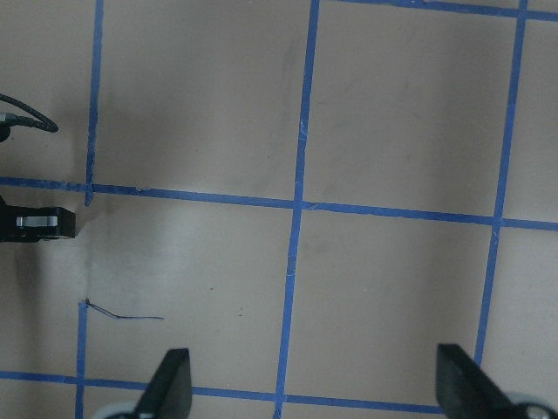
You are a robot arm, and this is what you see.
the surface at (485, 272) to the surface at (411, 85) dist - 24 cm.
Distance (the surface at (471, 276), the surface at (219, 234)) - 31 cm.
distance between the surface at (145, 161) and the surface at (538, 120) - 46 cm.
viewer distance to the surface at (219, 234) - 48 cm.
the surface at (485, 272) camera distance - 49 cm.
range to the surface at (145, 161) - 47 cm.
